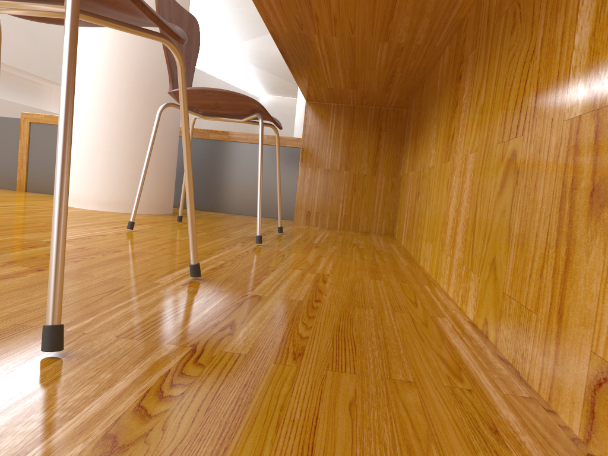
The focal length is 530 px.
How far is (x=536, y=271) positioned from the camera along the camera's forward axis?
0.52 m

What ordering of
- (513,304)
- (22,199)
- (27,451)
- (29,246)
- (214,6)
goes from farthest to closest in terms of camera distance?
(214,6), (22,199), (29,246), (513,304), (27,451)

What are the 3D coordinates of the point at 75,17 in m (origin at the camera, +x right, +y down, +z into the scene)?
(-0.21, -0.19, 0.48)

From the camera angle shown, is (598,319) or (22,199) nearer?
(598,319)

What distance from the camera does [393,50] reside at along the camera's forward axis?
1399 mm

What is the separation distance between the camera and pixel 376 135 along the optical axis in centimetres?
232

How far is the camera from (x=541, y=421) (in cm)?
42

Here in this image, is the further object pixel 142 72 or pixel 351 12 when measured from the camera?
pixel 142 72

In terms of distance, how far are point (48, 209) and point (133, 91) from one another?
54 centimetres

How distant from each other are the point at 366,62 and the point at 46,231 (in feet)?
3.23

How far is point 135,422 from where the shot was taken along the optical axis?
0.35 m

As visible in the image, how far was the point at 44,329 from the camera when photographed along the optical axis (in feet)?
1.47

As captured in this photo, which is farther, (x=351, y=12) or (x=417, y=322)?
(x=351, y=12)

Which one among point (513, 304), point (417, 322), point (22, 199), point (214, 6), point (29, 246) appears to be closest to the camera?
point (513, 304)

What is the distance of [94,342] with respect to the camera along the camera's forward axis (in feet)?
1.64

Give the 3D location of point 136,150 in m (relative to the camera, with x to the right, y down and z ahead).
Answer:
(-0.65, -0.30, 2.03)

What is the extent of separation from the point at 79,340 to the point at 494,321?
47cm

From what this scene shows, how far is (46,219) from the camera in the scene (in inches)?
60.1

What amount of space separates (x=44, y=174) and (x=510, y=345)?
271cm

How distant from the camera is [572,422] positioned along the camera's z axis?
16.1 inches

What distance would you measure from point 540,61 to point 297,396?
1.46 feet

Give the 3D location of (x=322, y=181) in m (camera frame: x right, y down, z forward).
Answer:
(0.08, -0.21, 2.36)

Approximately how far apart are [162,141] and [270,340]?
170cm
